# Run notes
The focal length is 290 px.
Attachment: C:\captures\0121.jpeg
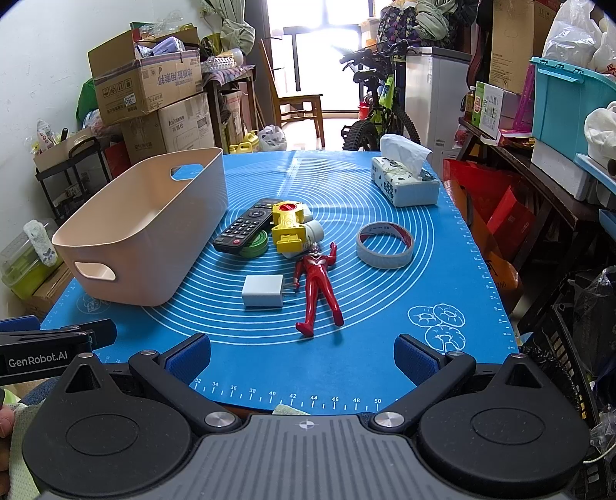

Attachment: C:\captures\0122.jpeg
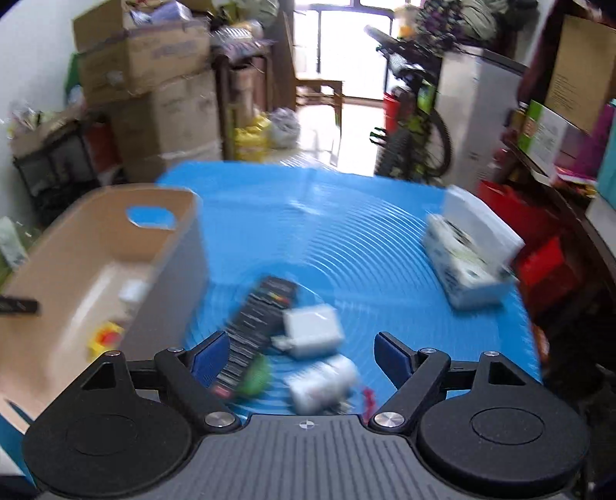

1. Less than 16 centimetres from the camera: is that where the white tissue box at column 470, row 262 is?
No.
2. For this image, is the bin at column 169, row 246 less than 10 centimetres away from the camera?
No.
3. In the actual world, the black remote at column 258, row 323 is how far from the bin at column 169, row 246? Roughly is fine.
11 centimetres.
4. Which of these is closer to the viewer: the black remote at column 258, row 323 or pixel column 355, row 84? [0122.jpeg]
The black remote at column 258, row 323.
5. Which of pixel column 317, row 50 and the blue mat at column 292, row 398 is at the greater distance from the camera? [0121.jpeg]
Pixel column 317, row 50.
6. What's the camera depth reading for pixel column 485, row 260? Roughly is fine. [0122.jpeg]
30 centimetres.
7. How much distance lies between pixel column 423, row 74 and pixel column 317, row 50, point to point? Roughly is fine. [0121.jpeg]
186 centimetres.
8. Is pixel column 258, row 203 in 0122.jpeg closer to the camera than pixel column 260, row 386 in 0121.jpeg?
No.
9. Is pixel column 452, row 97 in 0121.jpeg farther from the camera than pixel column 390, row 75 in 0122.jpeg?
No.
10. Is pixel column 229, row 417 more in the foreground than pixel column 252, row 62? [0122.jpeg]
Yes.
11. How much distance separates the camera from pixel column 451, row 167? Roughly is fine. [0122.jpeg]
130 centimetres.
